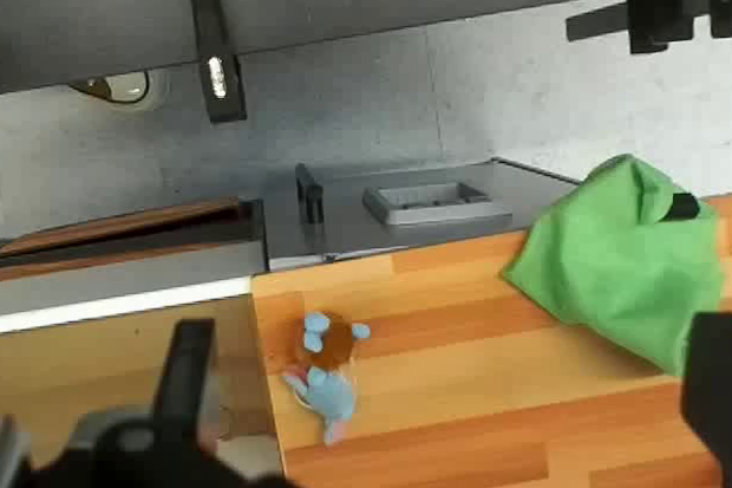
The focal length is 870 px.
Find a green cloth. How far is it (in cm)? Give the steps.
Position in the image: (615, 266)
Edges: (547, 212), (718, 304)
Size in the image = √((718 - 547)² + (304 - 212)²) = 194 px
Real size ≈ 13.1 cm
Distance = focal length × real size / size in the image = 870 × 13.1 / 194 = 58.7 cm
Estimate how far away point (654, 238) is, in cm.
59.7
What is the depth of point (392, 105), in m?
1.221
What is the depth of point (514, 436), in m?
0.661
